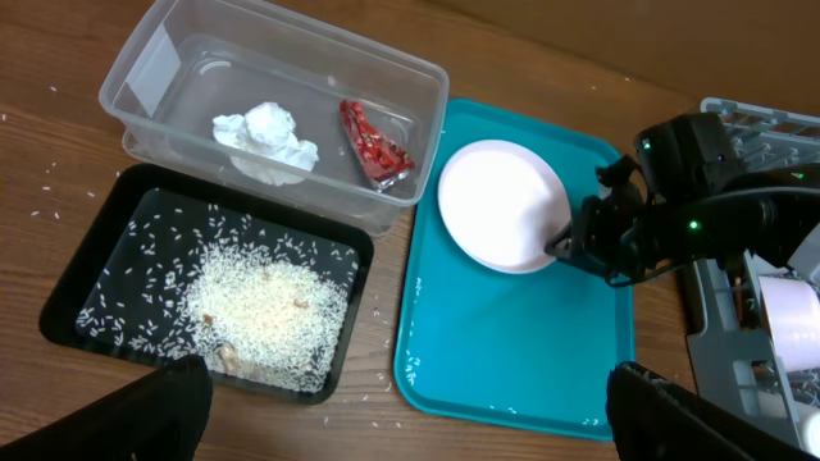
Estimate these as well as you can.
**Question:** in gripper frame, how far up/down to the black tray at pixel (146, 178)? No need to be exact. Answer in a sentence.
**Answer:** The up/down move of the end effector in its own frame that lines it up with the black tray at pixel (146, 178) is 7 cm down.

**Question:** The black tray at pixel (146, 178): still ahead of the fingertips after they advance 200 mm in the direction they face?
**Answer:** Yes.

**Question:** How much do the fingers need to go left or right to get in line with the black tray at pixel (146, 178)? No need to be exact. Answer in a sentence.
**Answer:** Compared with the fingertips, the black tray at pixel (146, 178) sits off to the side by 28 cm to the left.

